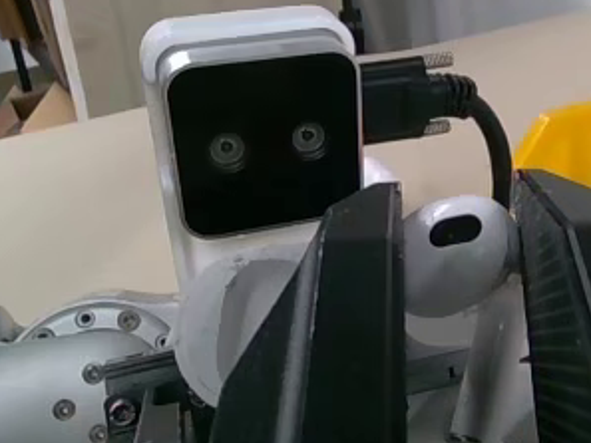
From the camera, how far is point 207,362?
approx. 16.5 centimetres
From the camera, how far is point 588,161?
approx. 41.9 centimetres
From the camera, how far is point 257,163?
approx. 17.4 centimetres
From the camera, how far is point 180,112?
approx. 16.5 centimetres
